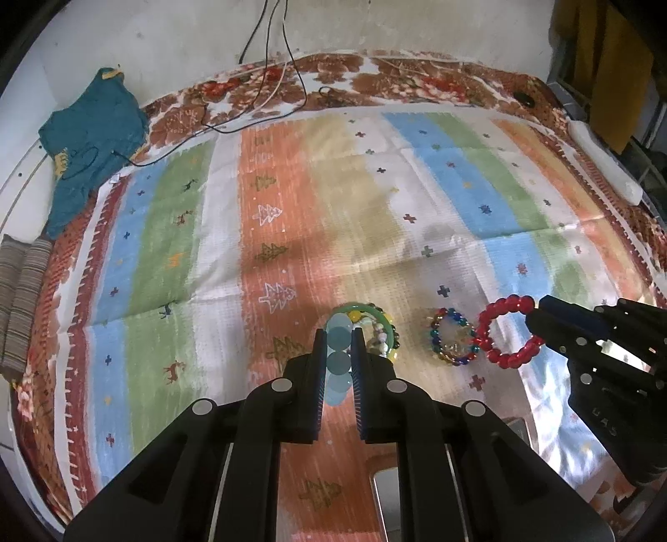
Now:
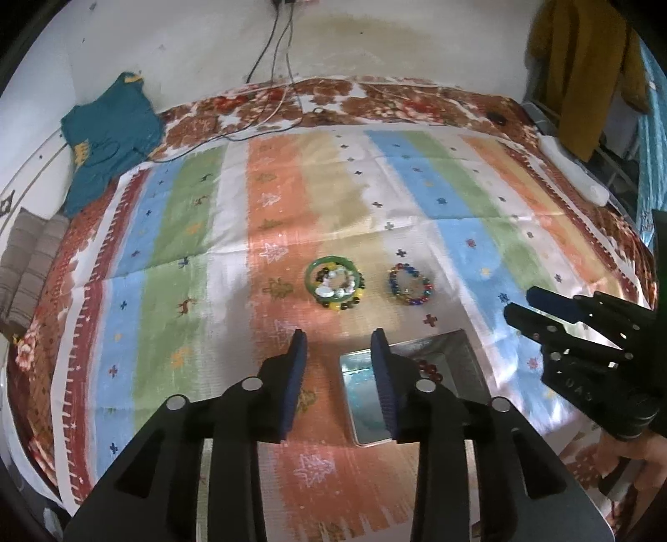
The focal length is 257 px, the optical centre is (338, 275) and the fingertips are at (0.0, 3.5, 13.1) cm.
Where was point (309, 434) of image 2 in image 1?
[334, 524]
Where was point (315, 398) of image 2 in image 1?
[340, 489]
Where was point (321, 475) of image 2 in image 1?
out of view
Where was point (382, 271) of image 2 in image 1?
[421, 320]
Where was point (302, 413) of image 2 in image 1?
[326, 507]
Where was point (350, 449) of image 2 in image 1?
[377, 534]
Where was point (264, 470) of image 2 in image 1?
out of view
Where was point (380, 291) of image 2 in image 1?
[418, 348]
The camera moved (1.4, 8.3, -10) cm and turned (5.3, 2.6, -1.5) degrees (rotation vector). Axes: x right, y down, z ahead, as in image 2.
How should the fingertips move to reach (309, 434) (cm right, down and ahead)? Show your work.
Match in image 1: (334, 524)
Lens distortion: too large to triangulate
Estimated depth ≈ 23.3 cm
Right of the camera ≈ -3.1 cm
Down from the camera ≈ 16.8 cm
From the fingertips = (right, down, depth) − fingertips = (-3.1, 16.8, 23.3) − (0.0, 3.5, 13.1) = (-3.1, 13.3, 10.2) cm
Between the fingers? no
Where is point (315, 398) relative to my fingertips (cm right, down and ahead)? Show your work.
Match in image 1: (340, 489)
Lens distortion: too large to triangulate
Estimated depth ≈ 25.9 cm
Right of the camera ≈ -2.5 cm
Down from the camera ≈ 13.6 cm
From the fingertips = (right, down, depth) − fingertips = (-2.5, 13.6, 25.9) − (0.0, 3.5, 13.1) = (-2.5, 10.1, 12.8) cm
Between the fingers? no
